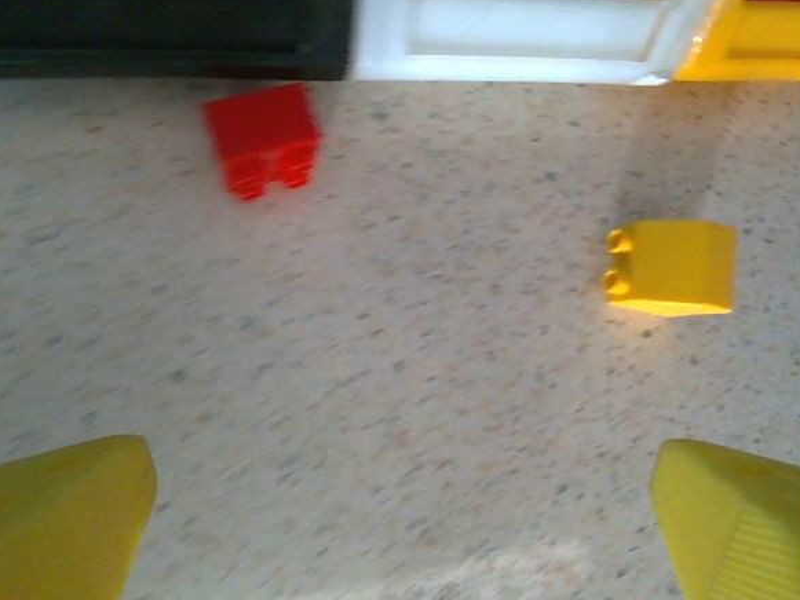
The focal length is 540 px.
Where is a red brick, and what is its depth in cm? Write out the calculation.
Position in the image: (262, 139)
Edge pixels: (216, 155), (316, 127)
Apparent span = √((316 - 216)² + (155 - 127)²) = 104 px
Actual span ≈ 3.0 cm
Depth = focal length × actual span / apparent span = 540 × 3.0 / 104 = 15.6 cm
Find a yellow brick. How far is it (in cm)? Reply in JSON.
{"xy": [669, 267], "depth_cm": 19.4}
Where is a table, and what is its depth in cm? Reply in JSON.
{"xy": [408, 352], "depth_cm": 19.1}
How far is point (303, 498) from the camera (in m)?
0.18
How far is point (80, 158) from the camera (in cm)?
17.3
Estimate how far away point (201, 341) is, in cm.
17.5
